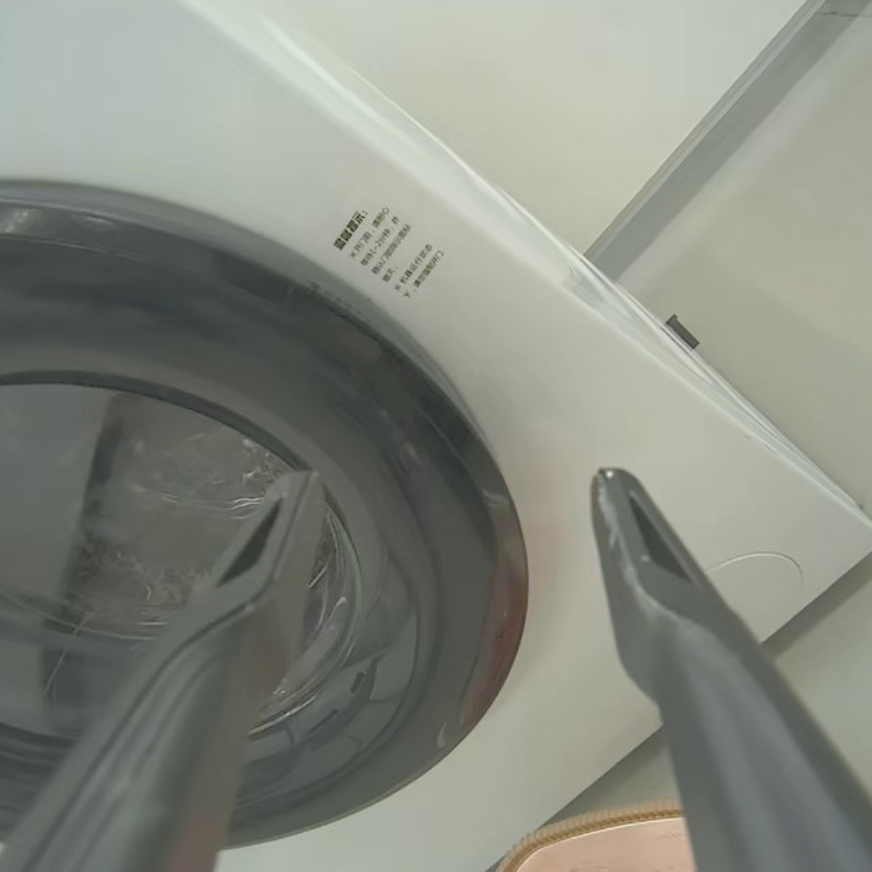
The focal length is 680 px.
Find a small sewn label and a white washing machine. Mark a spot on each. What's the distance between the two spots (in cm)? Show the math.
Small sewn label: pixel (378, 238), depth ≈ 32.7 cm
White washing machine: pixel (52, 265), depth ≈ 29.2 cm
Gap across the image ≈ 13.9 cm
Depth gap = 32.7 - 29.2 = 3.5 cm
Distance = √(gap across the image² + depth gap²) = √(13.9² + 3.5²) = 14.3 cm
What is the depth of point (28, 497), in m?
0.397
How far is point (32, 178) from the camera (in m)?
0.288
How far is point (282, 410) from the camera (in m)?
0.355
